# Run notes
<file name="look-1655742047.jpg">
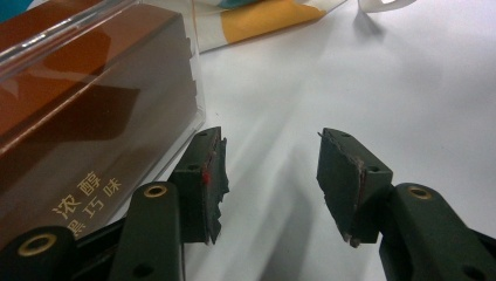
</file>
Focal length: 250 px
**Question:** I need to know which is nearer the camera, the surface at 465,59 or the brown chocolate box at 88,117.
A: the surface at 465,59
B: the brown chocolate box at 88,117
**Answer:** B

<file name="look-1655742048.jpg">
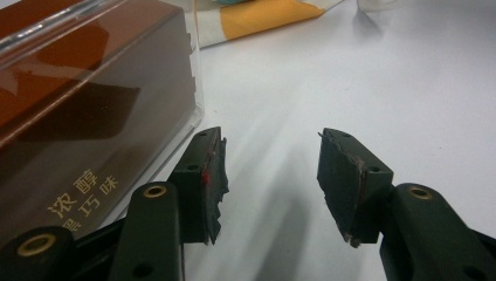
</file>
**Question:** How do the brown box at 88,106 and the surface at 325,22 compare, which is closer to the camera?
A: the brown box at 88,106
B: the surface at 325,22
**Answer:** A

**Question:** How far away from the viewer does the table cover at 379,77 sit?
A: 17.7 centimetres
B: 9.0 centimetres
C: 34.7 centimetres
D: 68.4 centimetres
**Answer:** A

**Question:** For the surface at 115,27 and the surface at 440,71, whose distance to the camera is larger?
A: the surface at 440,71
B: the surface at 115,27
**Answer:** A

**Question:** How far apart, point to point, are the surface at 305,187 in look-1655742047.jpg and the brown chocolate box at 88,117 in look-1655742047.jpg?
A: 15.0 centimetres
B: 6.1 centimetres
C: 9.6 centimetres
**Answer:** C

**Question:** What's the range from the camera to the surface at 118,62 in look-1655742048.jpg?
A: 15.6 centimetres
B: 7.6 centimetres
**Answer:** B

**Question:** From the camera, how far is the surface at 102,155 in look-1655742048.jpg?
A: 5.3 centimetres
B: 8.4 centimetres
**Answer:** B

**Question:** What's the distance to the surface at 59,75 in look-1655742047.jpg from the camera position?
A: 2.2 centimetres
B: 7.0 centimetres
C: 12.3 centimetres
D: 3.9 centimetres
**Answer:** B

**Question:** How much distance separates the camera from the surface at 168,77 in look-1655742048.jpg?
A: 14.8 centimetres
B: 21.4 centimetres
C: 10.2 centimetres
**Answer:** C

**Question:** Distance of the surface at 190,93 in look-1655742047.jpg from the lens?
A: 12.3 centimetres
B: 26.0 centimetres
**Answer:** A

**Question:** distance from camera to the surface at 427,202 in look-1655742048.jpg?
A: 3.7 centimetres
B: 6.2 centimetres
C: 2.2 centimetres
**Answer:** B

